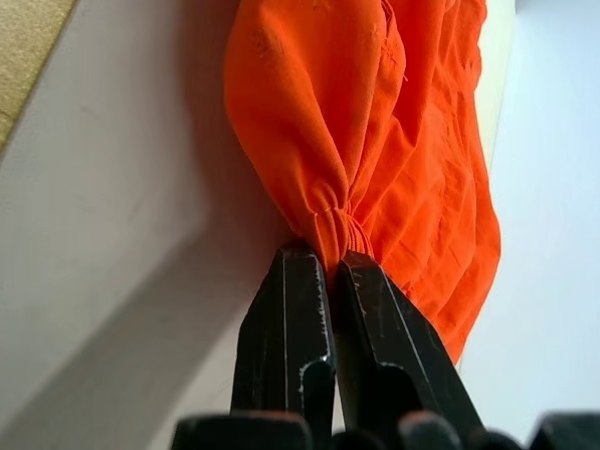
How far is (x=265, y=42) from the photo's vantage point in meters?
0.08

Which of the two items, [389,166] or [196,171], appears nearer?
[196,171]

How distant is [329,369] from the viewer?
0.06 metres

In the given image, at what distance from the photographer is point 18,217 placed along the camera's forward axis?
66mm

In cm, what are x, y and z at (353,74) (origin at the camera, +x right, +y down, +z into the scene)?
(1.2, -3.4, 9.0)

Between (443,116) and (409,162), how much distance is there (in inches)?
2.79

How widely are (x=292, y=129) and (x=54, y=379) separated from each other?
67mm

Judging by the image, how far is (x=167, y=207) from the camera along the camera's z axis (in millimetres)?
88

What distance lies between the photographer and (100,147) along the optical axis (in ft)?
0.25

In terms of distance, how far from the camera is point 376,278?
75mm

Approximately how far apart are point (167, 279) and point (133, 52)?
0.05 m

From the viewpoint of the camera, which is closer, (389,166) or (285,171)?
(285,171)

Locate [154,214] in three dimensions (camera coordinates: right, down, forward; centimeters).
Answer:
(-3.2, -0.2, 8.6)

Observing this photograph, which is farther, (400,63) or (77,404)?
(400,63)

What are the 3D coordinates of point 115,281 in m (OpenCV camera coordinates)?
(-0.038, 0.012, 0.081)

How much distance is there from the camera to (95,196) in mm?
76

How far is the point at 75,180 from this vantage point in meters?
0.07

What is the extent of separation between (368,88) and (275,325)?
6.0 cm

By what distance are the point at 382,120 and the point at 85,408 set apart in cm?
10.0

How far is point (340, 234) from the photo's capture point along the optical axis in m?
0.09

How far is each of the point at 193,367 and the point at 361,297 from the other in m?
0.06
